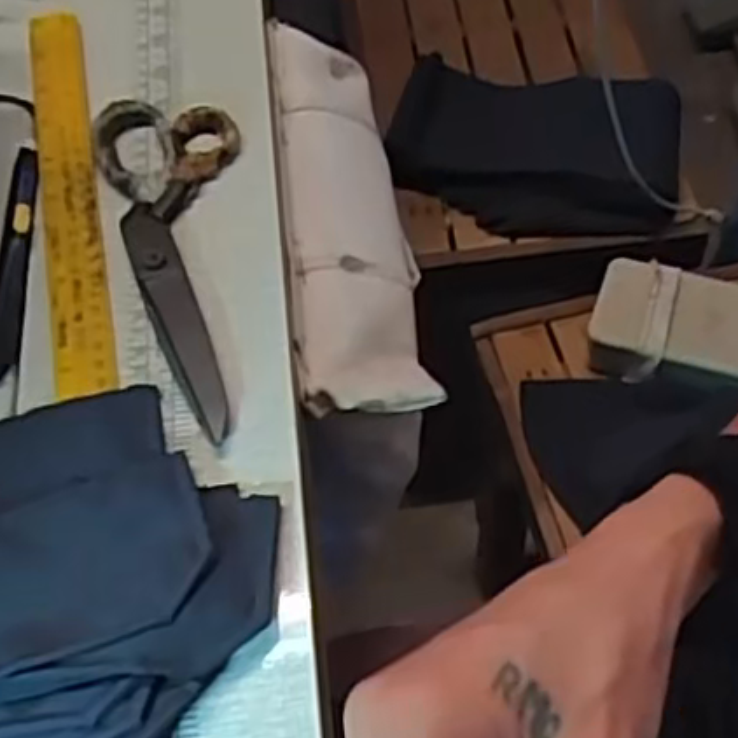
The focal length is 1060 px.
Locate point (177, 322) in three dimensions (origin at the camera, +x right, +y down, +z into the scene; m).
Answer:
(-0.081, -0.019, 0.472)

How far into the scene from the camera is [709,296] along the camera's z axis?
2.630 feet

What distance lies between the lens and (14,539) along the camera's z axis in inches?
16.12

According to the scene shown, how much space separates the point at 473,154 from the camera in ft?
3.084

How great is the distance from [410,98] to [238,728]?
0.699 meters

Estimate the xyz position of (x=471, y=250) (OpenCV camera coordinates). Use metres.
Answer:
(0.091, -0.101, 0.927)

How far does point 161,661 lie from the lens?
369 millimetres

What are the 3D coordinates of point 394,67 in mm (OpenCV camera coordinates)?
(42, -437, 1587)

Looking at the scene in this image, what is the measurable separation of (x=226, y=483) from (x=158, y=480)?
26 millimetres

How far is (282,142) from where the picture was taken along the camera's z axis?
1.838 feet

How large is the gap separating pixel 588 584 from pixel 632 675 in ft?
0.097

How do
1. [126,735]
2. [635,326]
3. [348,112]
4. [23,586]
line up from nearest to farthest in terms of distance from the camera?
[126,735] → [23,586] → [348,112] → [635,326]

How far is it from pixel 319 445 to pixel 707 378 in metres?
0.390

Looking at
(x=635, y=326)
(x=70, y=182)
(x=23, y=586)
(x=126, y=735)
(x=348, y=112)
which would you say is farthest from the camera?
(x=635, y=326)

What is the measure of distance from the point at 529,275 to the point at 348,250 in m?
0.417

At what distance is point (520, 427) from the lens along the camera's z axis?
80.9 cm

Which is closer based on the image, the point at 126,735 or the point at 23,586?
the point at 126,735

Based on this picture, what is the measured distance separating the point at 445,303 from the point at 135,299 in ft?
1.483

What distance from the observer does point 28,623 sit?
38.2cm

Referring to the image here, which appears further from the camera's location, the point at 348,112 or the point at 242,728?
the point at 348,112

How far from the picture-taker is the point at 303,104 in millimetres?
583

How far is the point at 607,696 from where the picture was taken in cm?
27.3

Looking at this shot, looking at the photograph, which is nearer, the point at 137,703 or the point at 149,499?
the point at 137,703
